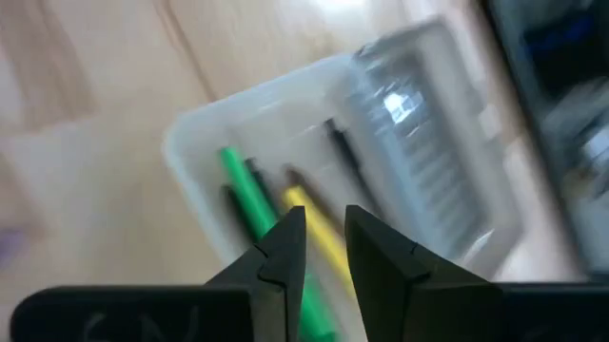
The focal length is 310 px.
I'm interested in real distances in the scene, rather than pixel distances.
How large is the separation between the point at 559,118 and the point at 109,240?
491 mm

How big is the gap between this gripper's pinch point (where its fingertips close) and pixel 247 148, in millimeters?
107

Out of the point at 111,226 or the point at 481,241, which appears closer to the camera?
the point at 111,226

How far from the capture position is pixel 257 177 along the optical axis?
19.5 centimetres

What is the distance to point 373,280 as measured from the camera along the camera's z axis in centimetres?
7.9

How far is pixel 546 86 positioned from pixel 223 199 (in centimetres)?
41.3

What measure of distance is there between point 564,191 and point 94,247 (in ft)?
1.685

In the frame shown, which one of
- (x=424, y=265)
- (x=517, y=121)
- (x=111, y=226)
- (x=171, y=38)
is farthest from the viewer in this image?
(x=517, y=121)

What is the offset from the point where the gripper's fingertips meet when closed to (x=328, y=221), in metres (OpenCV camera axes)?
(0.005, 0.016, 0.100)

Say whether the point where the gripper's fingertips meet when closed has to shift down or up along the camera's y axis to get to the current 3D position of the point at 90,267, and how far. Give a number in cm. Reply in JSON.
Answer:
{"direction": "down", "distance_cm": 3.1}

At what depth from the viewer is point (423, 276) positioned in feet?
0.201

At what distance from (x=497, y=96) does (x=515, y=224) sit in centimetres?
15.8

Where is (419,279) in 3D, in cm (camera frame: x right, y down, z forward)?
(2.2, 2.1, 6.0)

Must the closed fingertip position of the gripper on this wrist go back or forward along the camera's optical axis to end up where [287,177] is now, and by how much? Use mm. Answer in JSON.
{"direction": "forward", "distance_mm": 99}

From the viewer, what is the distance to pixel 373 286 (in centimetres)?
8.0

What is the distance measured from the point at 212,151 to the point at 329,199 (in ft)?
0.289

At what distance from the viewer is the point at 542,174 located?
0.398m

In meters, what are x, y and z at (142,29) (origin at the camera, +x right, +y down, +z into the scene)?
(-0.099, -0.086, 0.186)

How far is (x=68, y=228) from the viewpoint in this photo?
0.158 metres

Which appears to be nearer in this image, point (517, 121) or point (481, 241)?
point (481, 241)

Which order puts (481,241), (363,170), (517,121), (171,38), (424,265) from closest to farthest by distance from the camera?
(424,265)
(171,38)
(363,170)
(481,241)
(517,121)

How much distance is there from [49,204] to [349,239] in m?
0.154

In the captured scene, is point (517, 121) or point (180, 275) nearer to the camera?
point (180, 275)

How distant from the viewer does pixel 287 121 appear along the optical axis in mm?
216

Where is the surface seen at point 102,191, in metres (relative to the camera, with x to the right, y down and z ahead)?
(-0.109, 0.011, 0.164)

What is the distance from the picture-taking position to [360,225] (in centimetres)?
8.9

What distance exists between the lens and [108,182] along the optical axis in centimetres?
16.6
